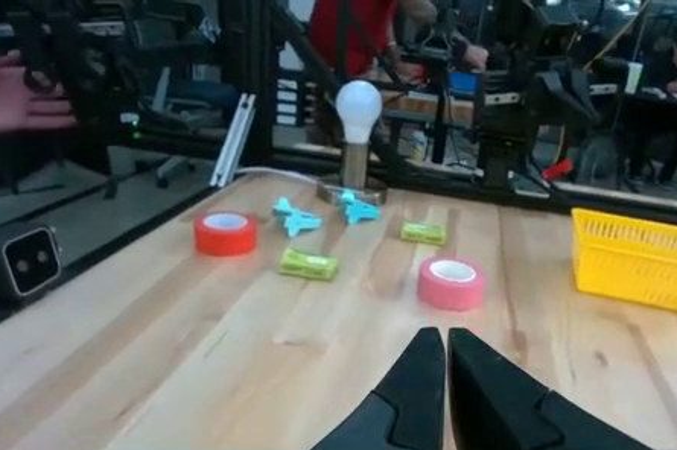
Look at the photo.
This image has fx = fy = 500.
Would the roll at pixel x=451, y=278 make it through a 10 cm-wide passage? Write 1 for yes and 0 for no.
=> 1
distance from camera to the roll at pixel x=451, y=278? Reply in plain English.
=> Measured from the camera, the roll at pixel x=451, y=278 is 46.9 cm away.
